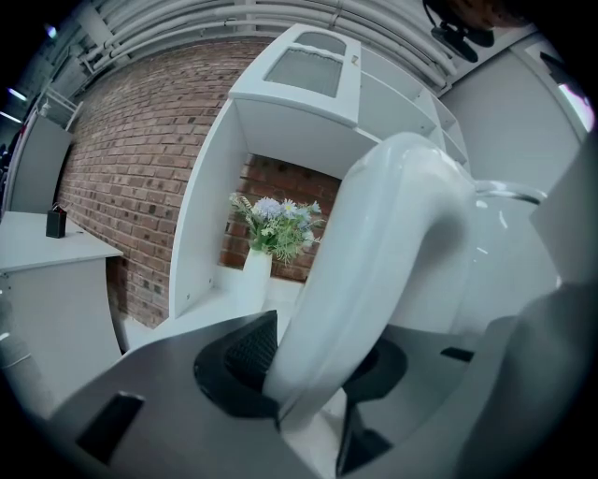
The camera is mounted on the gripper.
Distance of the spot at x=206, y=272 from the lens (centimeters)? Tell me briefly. 37.1 cm from the camera.
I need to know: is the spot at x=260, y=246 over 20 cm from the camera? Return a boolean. true
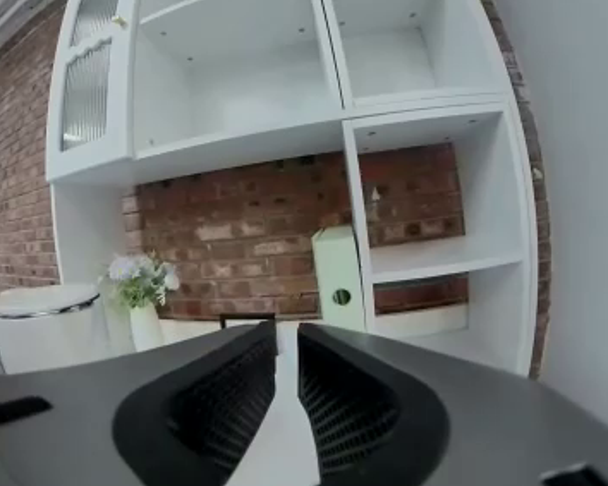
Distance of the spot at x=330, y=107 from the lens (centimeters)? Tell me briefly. 37.6 cm from the camera.
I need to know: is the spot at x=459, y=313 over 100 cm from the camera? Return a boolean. false
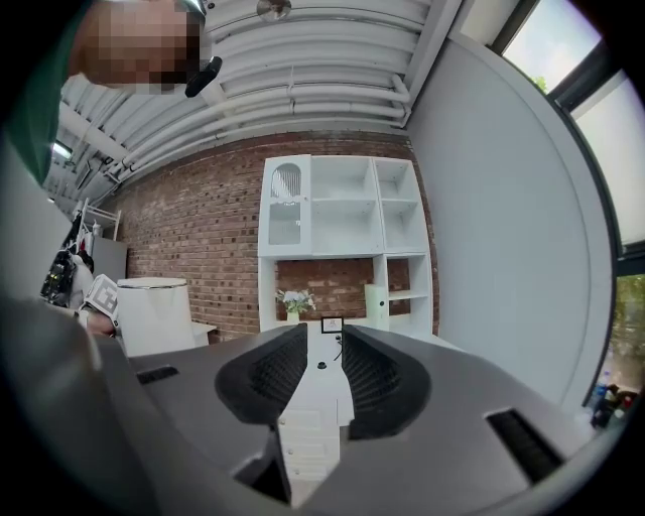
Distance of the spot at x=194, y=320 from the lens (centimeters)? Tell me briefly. 105.7 cm from the camera.
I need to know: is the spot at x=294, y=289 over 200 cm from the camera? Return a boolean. false
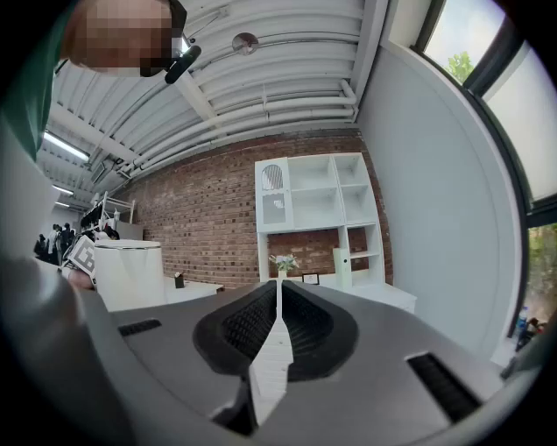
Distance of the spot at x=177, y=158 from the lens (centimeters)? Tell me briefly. 178.2 cm from the camera.
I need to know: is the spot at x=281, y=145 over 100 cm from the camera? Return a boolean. true
